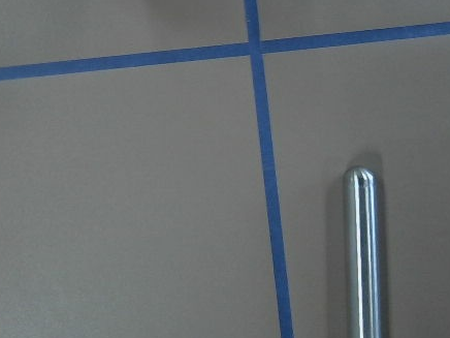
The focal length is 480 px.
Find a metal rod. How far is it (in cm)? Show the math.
Location: (364, 320)
Edge pixels: (347, 256), (378, 255)
Size in the image = √((378 - 347)² + (256 - 255)²) = 31 px
Actual size ≈ 2.3 cm
Distance from the camera = focal length × actual size / size in the image = 480 × 2.3 / 31 = 35.6 cm
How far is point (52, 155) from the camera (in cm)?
35.9
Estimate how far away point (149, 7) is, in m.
0.362
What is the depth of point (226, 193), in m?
0.365
